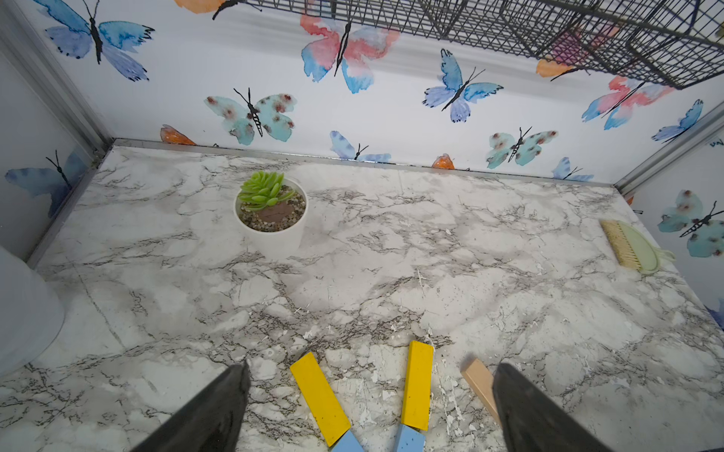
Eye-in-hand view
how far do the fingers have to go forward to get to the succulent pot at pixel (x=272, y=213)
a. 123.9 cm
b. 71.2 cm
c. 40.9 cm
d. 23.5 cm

d

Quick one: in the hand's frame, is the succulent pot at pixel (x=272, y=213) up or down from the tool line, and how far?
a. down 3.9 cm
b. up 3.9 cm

a

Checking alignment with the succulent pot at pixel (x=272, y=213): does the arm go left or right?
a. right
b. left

b

